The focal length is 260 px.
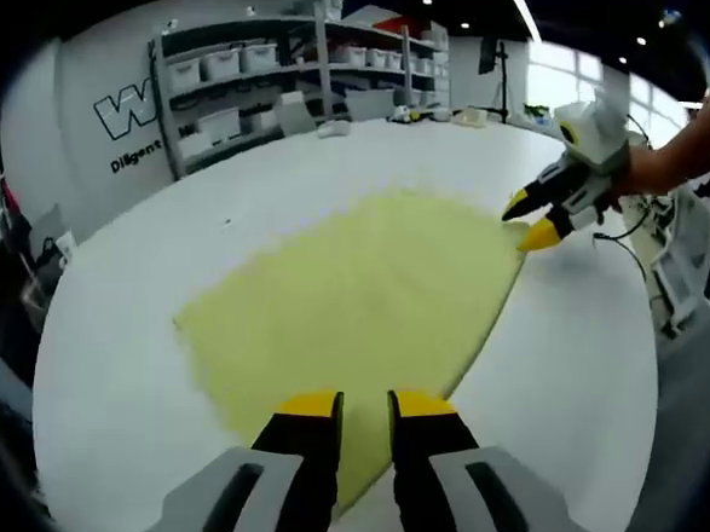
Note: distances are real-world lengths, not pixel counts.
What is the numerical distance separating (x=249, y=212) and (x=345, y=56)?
285.9cm

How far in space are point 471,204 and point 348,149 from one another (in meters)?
0.442

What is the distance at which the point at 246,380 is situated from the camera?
0.513 feet

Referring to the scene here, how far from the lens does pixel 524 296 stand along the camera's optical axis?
20.1 centimetres

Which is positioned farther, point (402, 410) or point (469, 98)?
point (469, 98)

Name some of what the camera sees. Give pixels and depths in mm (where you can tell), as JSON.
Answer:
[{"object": "white round table", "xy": [128, 348]}, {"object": "pale yellow garment", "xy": [358, 288], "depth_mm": 221}]

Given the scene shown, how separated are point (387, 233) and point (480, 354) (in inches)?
6.72

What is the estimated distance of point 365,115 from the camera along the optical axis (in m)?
1.336

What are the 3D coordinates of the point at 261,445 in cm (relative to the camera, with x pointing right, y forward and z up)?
(-3.1, 6.4, -5.8)

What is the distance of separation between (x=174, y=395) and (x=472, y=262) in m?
0.296

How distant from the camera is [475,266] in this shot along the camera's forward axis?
236 millimetres

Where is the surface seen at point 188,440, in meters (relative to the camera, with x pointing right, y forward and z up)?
(-0.118, 0.119, -0.119)

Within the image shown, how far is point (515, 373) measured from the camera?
0.145 m

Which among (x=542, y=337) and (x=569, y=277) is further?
(x=569, y=277)

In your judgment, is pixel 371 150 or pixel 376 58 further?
pixel 376 58

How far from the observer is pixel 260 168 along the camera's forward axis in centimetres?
61.0

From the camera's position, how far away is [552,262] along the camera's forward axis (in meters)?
0.232

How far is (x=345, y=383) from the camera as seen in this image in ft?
0.506
